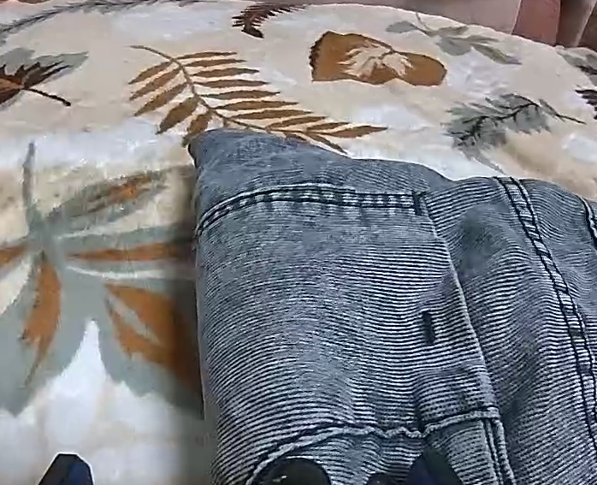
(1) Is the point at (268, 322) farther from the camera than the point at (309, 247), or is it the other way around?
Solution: The point at (309, 247)
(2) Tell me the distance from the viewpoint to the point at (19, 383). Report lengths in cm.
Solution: 14.9 cm
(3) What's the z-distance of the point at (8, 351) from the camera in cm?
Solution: 15.8 cm
